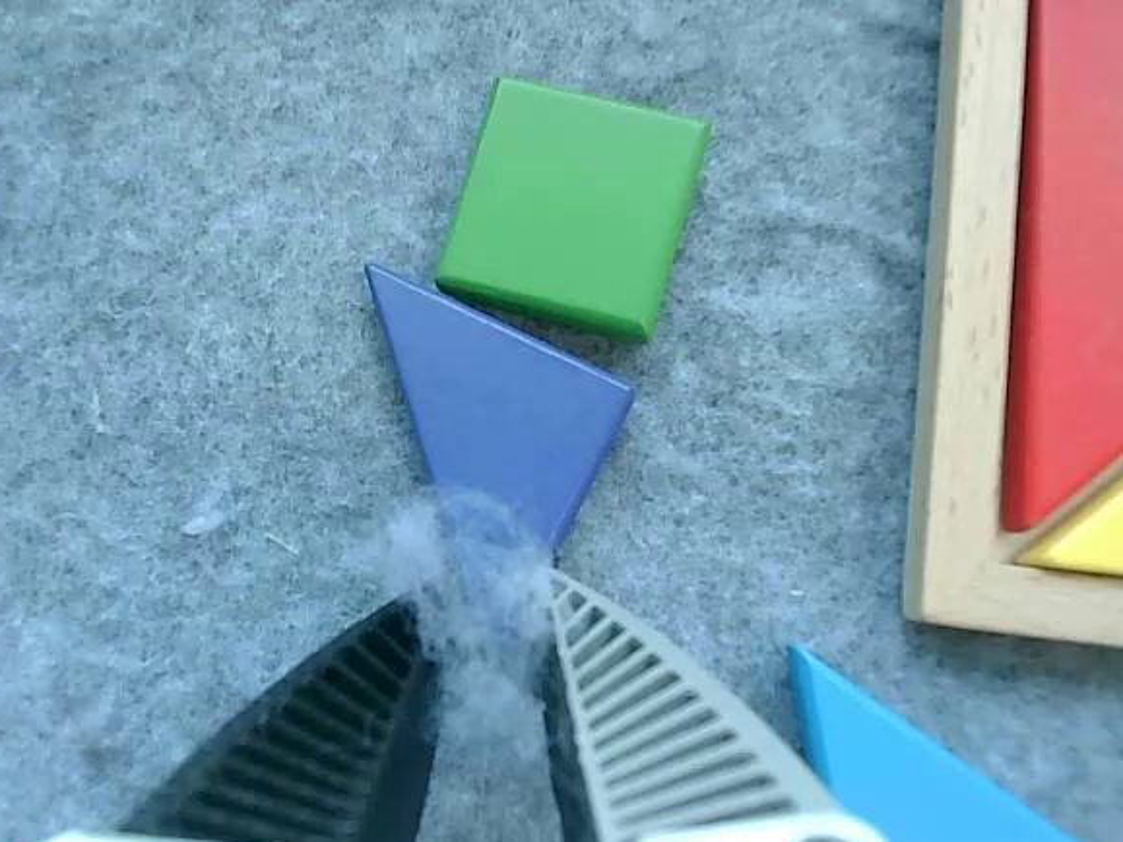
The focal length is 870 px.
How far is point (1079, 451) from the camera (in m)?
0.122
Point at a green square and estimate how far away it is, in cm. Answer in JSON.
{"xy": [578, 202], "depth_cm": 13.3}
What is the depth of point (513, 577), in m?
0.117
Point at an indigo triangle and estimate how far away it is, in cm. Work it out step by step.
Pixel: (503, 408)
Endpoints: (428, 477), (505, 325)
Span in pixels = sqrt((505 - 428)^2 + (477 - 325)^2) = 170 px
Actual span ≈ 2.6 cm
Distance from the camera = focal length * actual span / span in pixels = 870 * 2.6 / 170 = 13.3 cm
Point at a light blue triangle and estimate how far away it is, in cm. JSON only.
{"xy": [920, 784], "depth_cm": 11.7}
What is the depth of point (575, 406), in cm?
12.9
